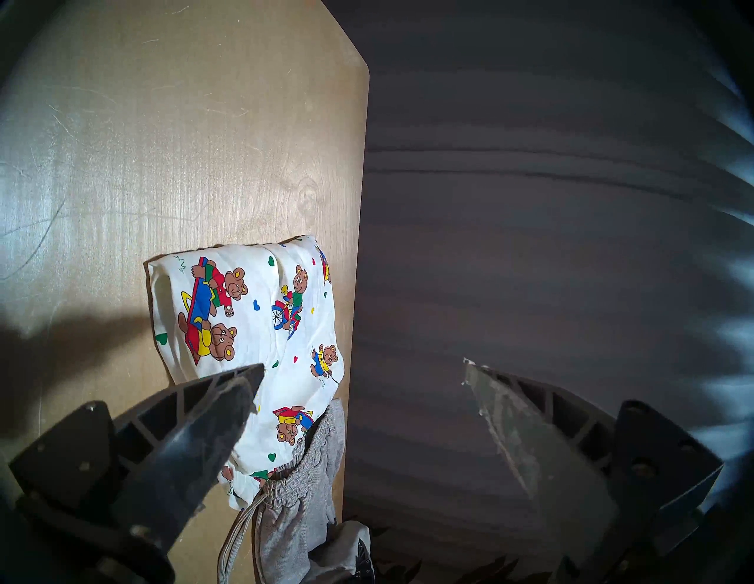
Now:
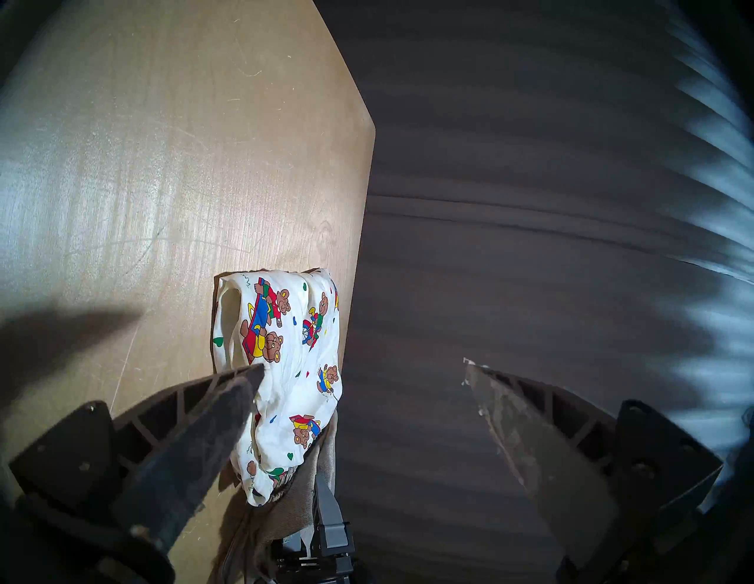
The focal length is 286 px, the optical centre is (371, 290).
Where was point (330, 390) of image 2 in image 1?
[328, 373]
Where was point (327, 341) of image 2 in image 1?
[318, 319]
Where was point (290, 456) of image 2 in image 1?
[272, 457]
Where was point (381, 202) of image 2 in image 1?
[393, 159]
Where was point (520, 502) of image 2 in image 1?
hidden
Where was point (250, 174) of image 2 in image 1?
[180, 123]
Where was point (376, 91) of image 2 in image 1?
[377, 38]
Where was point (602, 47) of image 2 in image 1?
out of view
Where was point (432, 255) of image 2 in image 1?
[453, 212]
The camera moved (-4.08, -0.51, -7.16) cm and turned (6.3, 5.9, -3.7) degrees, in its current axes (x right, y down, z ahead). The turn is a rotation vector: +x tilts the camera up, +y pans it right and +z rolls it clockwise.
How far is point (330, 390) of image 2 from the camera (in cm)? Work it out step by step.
Same point in image 1: (328, 373)
Lens distortion: small
Without the rotation = (328, 373) rotated by (-6.3, -5.9, 3.7) degrees = (288, 407)
Parallax in x = 288 - 330 = -42 px
Pixels from centre = 288 - 371 = -83 px
Depth = (focal length * move right - pixels from centre * move ahead) / parallax = (286 * (-4.08) - (-83) * (-7.16)) / (-42) = (-1166.88 - 594.28) / (-42) = -1761.16 / (-42) = 41.9 cm
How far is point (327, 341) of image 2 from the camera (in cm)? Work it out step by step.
Same point in image 1: (318, 319)
Lens distortion: small
Without the rotation = (318, 319) rotated by (-6.3, -5.9, 3.7) degrees = (283, 348)
Parallax in x = 283 - 327 = -44 px
Pixels from centre = 283 - 371 = -88 px
Depth = (focal length * move right - pixels from centre * move ahead) / parallax = (286 * (-4.08) - (-88) * (-7.16)) / (-44) = (-1166.88 - 630.08) / (-44) = -1796.96 / (-44) = 40.8 cm
